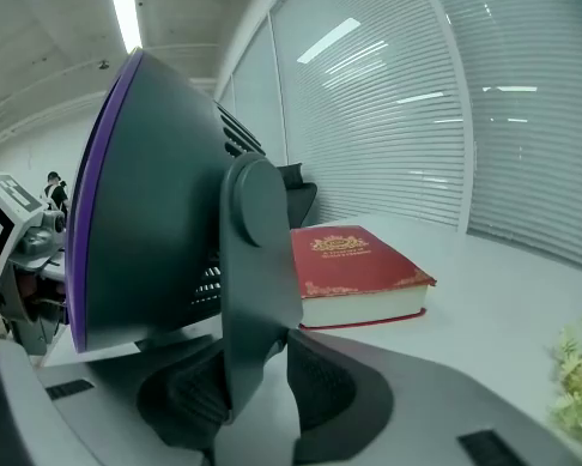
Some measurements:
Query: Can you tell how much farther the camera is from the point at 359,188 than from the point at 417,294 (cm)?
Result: 66.2
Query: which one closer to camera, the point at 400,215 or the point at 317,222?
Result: point at 400,215
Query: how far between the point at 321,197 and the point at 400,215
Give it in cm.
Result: 49.4
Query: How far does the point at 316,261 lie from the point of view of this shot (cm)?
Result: 27.8
